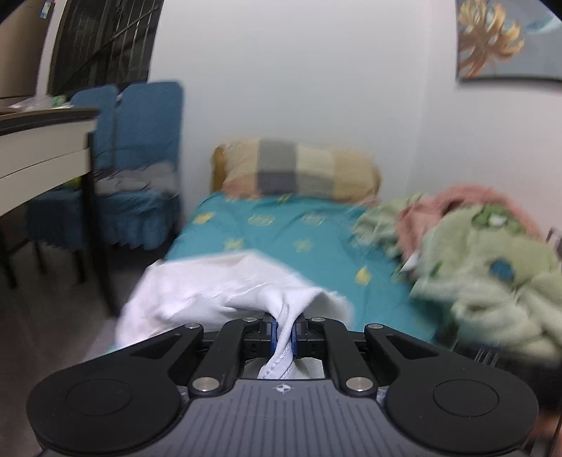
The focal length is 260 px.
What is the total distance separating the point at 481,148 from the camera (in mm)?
809

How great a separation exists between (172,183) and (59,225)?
0.573m

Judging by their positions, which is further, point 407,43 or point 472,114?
point 407,43

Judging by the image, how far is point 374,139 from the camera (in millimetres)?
1283

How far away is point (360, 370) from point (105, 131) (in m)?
1.476

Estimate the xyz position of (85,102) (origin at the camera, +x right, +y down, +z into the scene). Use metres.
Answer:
(-1.069, -0.765, 0.943)

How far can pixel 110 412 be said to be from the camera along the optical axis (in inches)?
1.59

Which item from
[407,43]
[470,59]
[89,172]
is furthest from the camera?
[407,43]

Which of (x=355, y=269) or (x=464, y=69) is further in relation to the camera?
(x=464, y=69)

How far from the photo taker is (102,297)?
0.800 meters

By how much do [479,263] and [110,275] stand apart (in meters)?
1.393

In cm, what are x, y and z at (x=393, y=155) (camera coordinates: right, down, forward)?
(61.7, -50.3, 132.9)

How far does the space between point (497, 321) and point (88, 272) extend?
1.511 metres

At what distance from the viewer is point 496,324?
0.303m

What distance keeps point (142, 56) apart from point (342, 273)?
154.5cm

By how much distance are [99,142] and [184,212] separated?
63.8 cm

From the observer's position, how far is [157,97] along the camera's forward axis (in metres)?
1.079

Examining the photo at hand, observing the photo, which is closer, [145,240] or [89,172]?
[89,172]

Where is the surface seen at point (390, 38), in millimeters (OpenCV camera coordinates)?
(592, -1144, 1027)

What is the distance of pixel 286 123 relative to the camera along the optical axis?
1.228 metres

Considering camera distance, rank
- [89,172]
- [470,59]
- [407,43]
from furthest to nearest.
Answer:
[407,43], [470,59], [89,172]

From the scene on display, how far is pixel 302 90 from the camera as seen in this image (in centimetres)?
116.1

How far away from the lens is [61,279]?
941 millimetres
